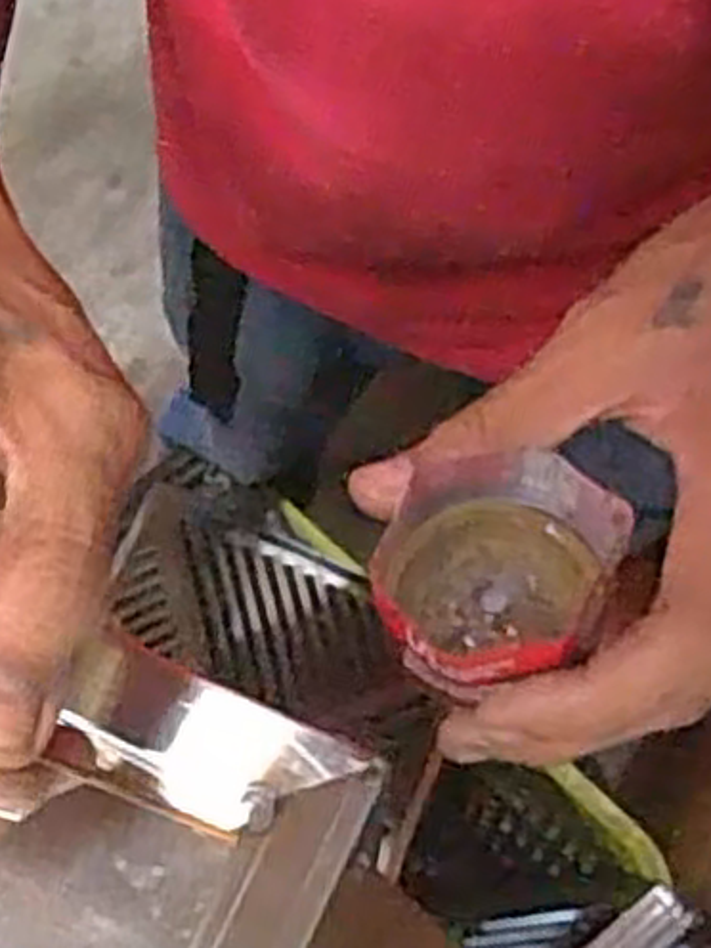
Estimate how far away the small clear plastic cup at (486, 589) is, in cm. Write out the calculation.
Opposite edges: (369, 565), (622, 565)
True size ~ 5.8 cm
Size in pixels = 622 - 369 = 253 px
Focal length ~ 1330 px
Depth = focal length * true size / size in pixels = 1330 * 5.8 / 253 = 30.5 cm
